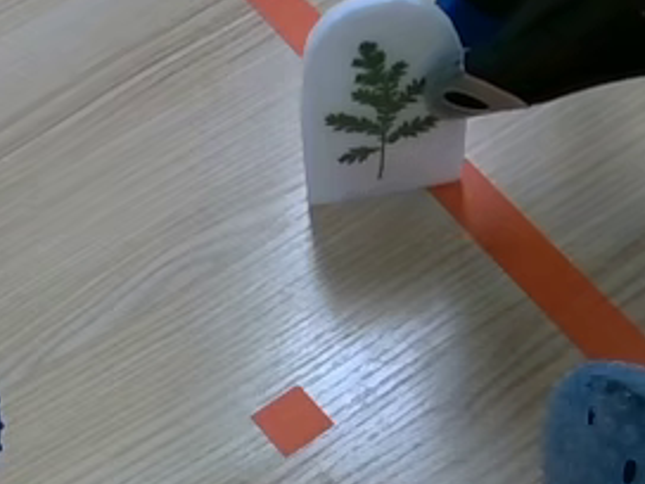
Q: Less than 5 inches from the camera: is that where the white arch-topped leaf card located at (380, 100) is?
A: No
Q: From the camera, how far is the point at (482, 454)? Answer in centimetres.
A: ~29.7 centimetres
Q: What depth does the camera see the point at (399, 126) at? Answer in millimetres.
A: ~327 millimetres
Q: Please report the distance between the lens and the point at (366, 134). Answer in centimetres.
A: ~32.9 centimetres
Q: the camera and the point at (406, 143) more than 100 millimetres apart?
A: Yes
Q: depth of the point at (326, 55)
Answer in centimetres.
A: ~30.0 centimetres
